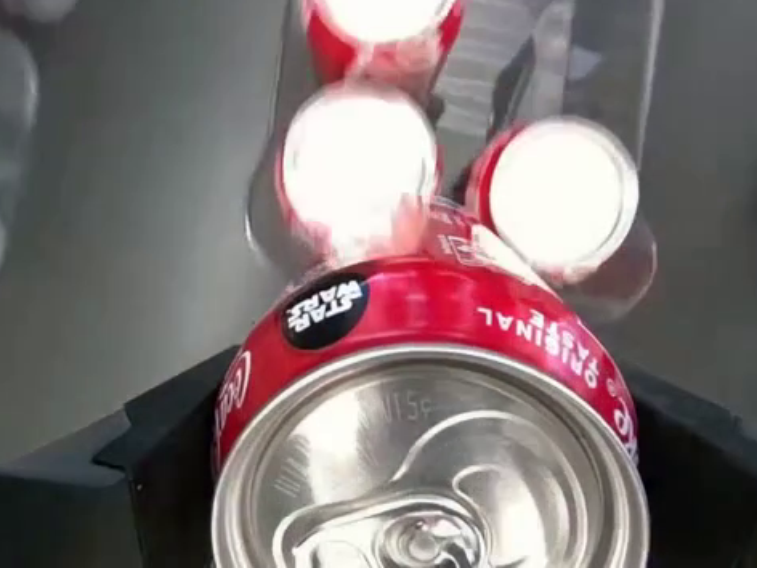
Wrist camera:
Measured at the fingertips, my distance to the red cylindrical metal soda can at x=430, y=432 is 43 mm.
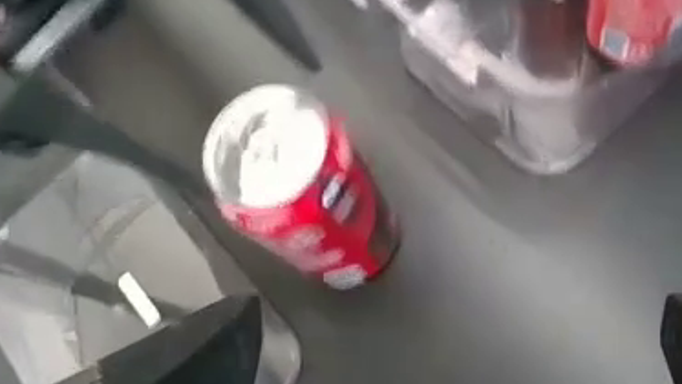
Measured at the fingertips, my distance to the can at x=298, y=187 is 142 mm.
